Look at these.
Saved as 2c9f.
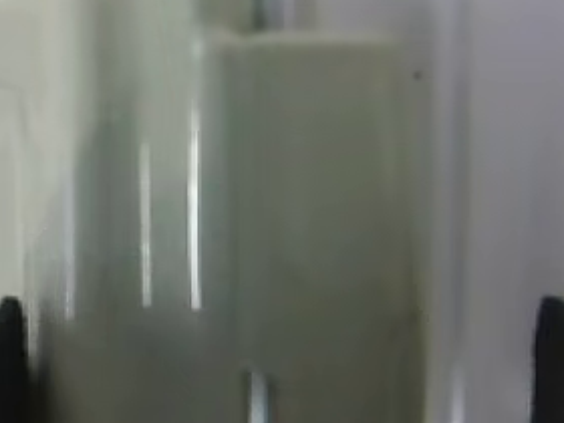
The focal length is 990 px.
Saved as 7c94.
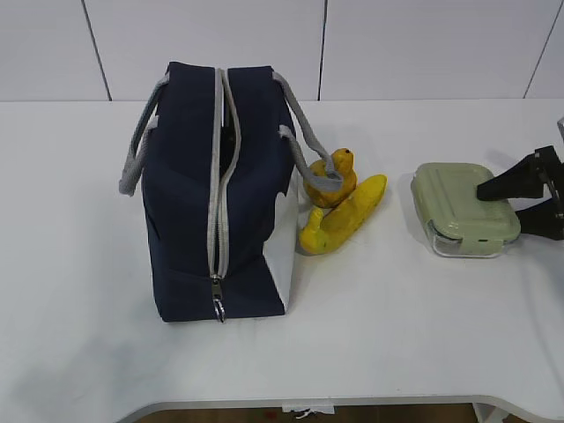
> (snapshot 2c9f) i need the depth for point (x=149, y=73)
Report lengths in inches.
Around 4 inches
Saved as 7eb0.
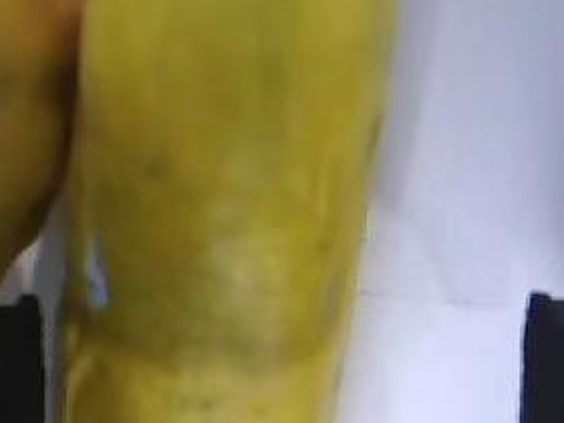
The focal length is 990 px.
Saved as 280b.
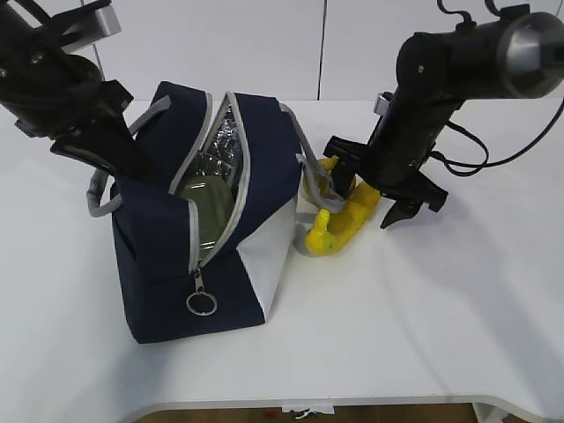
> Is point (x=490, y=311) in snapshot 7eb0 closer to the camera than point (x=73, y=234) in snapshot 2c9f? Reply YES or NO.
NO
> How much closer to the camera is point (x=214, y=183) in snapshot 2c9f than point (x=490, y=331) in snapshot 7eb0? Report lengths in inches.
2 inches
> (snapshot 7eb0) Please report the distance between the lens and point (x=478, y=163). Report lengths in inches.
Around 6 inches
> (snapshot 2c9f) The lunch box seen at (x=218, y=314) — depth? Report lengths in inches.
Around 4 inches
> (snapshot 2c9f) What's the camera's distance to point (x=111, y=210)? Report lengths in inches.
Around 4 inches
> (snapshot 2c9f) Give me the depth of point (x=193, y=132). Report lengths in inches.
Around 4 inches
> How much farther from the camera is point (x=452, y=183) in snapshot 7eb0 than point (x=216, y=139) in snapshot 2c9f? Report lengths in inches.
2 inches
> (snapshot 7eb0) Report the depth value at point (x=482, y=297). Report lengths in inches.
Around 6 inches
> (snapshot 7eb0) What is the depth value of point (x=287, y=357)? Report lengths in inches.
Around 5 inches
